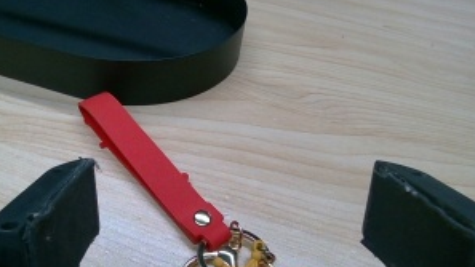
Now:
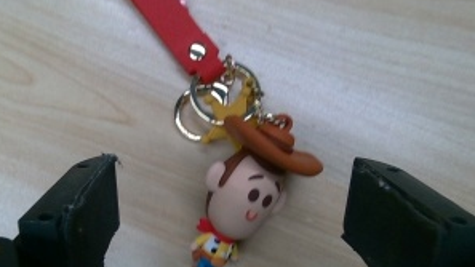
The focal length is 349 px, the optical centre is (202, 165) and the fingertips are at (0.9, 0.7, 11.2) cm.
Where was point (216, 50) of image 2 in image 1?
[221, 217]
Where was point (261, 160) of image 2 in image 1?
out of view
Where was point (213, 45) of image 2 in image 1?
[217, 213]
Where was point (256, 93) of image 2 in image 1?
[267, 256]
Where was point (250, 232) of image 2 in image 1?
out of view
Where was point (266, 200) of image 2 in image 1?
out of view
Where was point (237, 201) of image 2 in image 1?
out of view
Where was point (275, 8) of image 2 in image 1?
[269, 186]
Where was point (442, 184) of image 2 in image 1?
out of view
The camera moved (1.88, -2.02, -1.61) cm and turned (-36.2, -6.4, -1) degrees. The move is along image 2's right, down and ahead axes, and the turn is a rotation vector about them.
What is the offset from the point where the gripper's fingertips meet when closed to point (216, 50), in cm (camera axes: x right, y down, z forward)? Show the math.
In image 1: (221, 217)
Lens distortion: small
Without the rotation = (221, 217) rotated by (36.2, 6.4, 1) degrees = (268, -19)
Parallax in y = -19 - 50 = -69 px
Pixels from centre = -19 - 165 = -184 px
Depth = (focal length × move down - pixels from centre × move ahead) / parallax = (349 × (-2.02) - (-184) × (-1.61)) / (-69) = (-704.98 - 296.24) / (-69) = -1001.22 / (-69) = 14.5 cm
Right of the camera = (x - centre x) × depth / focal length = (216 - 202) × 14.5 / 349 = 0.6 cm
Down from the camera = (y - centre y) × depth / focal length = (50 - 165) × 14.5 / 349 = -4.8 cm
Offset = (right, down, depth) - fingertips = (0.6, -4.8, 14.5) - (0.9, 0.7, 11.2) = (-0.3, -5.5, 3.3) cm
Would closing now pinch that exact spot? no
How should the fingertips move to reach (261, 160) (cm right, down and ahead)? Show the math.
In image 1: out of view, so can't triangulate
Estimated depth ≈ 12.4 cm
Right of the camera = (x - centre x) × depth / focal length = (261 - 202) × 12.4 / 349 = 2.1 cm
Down from the camera = (y - centre y) × depth / focal length = (160 - 165) × 12.4 / 349 = -0.2 cm
Offset = (right, down, depth) - fingertips = (2.1, -0.2, 12.4) - (0.9, 0.7, 11.2) = (1.2, -0.9, 1.2) cm
Would closing now pinch that exact spot? maybe
